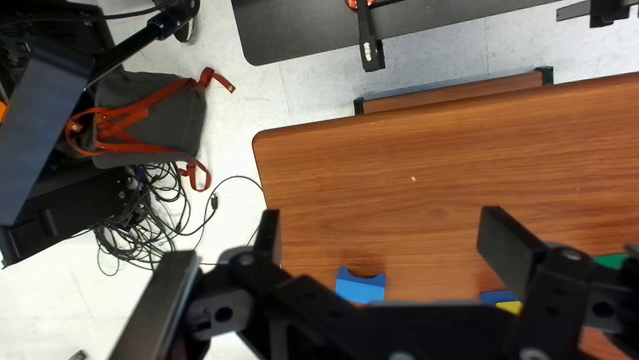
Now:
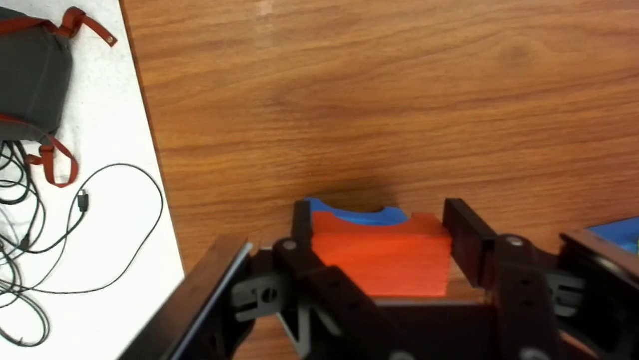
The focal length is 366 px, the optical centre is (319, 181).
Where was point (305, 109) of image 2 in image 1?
[339, 230]
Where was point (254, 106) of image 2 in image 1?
[316, 228]
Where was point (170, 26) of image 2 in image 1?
[281, 196]
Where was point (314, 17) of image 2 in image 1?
[342, 194]
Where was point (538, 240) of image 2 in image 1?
[458, 294]
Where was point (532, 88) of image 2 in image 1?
[448, 226]
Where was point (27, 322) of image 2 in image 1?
hidden
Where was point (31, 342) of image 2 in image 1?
hidden
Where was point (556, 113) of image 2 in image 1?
[461, 238]
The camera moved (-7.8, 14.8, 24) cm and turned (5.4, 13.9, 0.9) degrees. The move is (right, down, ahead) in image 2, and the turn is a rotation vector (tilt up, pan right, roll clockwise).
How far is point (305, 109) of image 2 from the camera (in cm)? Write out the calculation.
In image 1: (339, 230)
Lens distortion: small
Corrected for the turn = (339, 230) rotated by (-5.4, -13.9, -0.9) degrees = (250, 267)
Parallax in y = 267 - 109 = 158 px
Pixels from centre = 267 - 181 = 86 px
Depth = (focal length · move down - pixels from centre · move ahead) / parallax = (366 · 14.8 - 86 · 24) / 158 = (5416.8 - 2064) / 158 = 3352.8 / 158 = 21.2 cm
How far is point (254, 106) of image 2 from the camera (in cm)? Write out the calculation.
In image 1: (316, 228)
Lens distortion: small
Corrected for the turn = (316, 228) rotated by (-5.4, -13.9, -0.9) degrees = (225, 267)
Parallax in y = 267 - 106 = 161 px
Pixels from centre = 267 - 181 = 86 px
Depth = (focal length · move down - pixels from centre · move ahead) / parallax = (366 · 14.8 - 86 · 24) / 161 = (5416.8 - 2064) / 161 = 3352.8 / 161 = 20.8 cm
